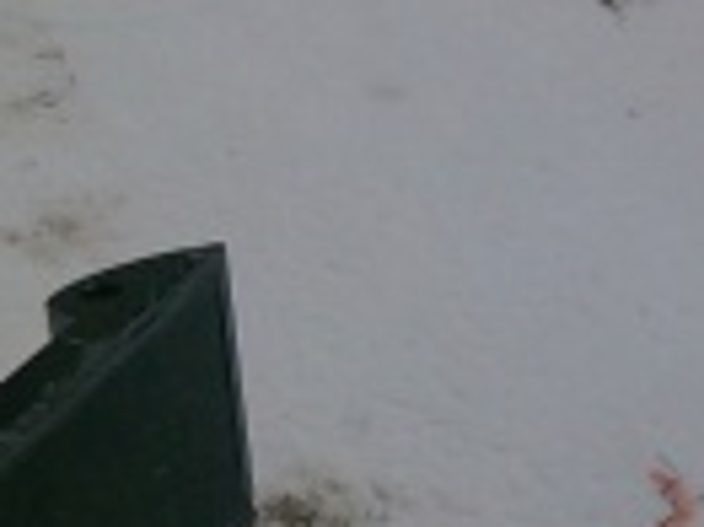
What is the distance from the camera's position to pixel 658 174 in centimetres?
21.0

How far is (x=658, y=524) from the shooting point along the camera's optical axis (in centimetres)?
15.0

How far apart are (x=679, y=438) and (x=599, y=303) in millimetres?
31

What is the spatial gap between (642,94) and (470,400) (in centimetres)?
9.3

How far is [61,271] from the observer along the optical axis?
197 millimetres

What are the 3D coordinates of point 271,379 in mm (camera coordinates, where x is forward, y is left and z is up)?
(175, 11, -17)

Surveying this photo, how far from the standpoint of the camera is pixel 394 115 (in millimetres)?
229

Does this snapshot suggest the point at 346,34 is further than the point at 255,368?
Yes

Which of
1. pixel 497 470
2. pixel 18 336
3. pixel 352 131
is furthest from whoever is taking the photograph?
pixel 352 131

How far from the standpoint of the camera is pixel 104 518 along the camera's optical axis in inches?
3.30

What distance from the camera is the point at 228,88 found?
0.237 metres

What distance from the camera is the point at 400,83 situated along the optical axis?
0.238 meters

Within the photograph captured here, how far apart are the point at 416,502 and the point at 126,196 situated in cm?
8.4

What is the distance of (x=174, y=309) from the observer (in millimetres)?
96

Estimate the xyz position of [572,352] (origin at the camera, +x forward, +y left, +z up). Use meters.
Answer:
(0.176, -0.034, -0.014)

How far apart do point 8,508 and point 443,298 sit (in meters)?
0.119

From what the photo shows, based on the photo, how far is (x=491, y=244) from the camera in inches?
7.75

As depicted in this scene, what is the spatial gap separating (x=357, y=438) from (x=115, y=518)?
0.271 feet

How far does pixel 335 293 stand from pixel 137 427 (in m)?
0.102

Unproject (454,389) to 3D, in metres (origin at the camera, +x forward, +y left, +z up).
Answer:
(0.171, -0.015, -0.018)

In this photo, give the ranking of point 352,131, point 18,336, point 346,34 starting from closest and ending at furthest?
point 18,336
point 352,131
point 346,34

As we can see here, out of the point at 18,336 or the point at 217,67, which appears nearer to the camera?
the point at 18,336
